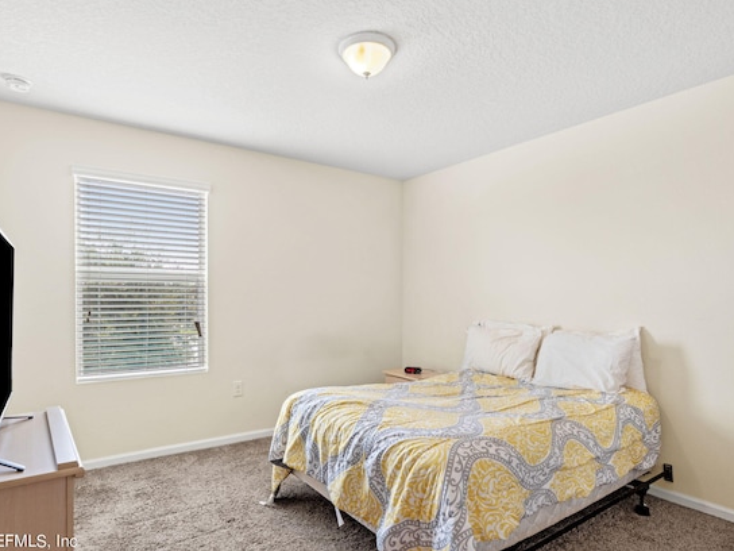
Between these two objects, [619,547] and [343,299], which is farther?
[343,299]

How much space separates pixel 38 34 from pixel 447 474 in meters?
2.66

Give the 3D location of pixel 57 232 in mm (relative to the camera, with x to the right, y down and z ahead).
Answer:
(-2082, -285, 3014)

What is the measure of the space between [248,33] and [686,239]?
106 inches

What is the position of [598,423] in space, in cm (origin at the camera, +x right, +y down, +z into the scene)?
(119, 76, 234)

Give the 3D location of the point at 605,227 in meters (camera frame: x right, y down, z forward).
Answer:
(1.63, -0.33, 3.13)

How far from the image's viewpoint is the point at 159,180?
3.39 m

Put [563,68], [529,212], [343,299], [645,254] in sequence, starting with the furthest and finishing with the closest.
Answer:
[343,299] > [529,212] > [645,254] > [563,68]

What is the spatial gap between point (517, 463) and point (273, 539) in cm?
126

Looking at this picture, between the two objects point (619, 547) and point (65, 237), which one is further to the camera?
point (65, 237)

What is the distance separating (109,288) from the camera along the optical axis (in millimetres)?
3210

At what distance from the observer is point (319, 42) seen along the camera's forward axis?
220 cm

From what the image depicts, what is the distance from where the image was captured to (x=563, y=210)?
338 cm

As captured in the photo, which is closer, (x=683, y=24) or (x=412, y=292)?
(x=683, y=24)

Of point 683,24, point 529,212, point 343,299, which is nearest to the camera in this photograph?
point 683,24

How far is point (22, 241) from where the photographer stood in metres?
2.89

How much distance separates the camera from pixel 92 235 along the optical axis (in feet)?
10.3

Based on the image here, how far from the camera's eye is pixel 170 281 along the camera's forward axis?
345 centimetres

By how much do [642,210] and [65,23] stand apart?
10.9 ft

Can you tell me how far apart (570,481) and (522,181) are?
7.68ft

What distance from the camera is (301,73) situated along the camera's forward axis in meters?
2.51

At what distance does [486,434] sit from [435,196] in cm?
289

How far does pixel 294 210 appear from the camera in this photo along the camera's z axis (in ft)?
13.4
